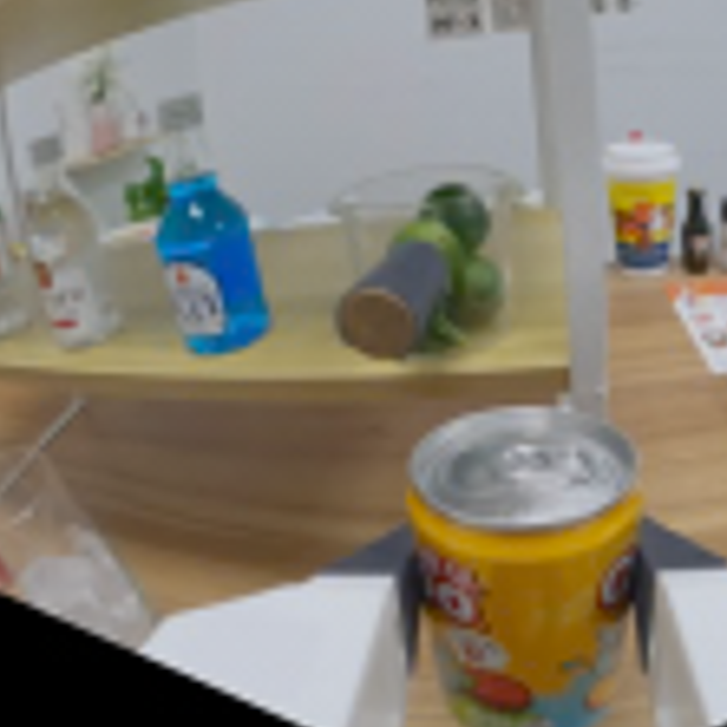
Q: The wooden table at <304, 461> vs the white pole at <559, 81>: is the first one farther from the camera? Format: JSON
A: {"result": true}
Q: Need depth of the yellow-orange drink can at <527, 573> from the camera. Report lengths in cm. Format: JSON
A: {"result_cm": 9.3}
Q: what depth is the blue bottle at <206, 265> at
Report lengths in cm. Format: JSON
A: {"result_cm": 20.7}
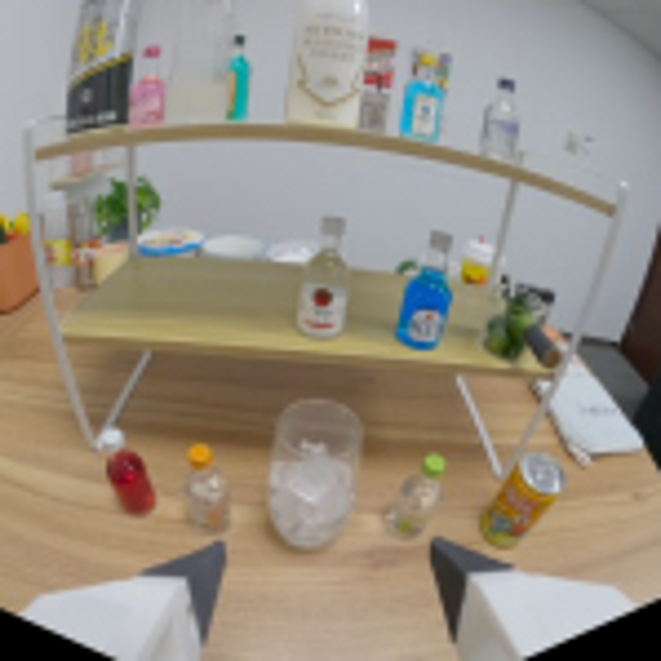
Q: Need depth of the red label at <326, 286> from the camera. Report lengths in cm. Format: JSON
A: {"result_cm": 29.7}
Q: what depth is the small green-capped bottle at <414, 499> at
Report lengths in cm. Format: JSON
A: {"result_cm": 30.3}
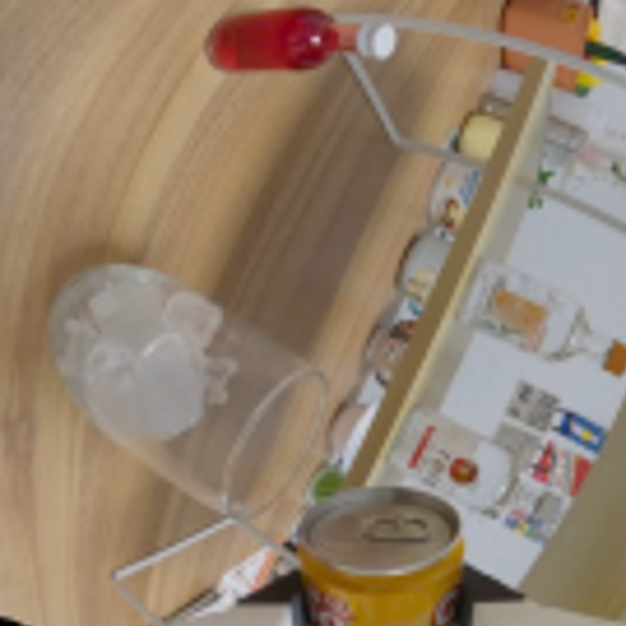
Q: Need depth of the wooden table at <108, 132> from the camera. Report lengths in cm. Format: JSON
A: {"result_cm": 16.2}
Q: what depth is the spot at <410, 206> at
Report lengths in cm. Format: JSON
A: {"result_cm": 54.2}
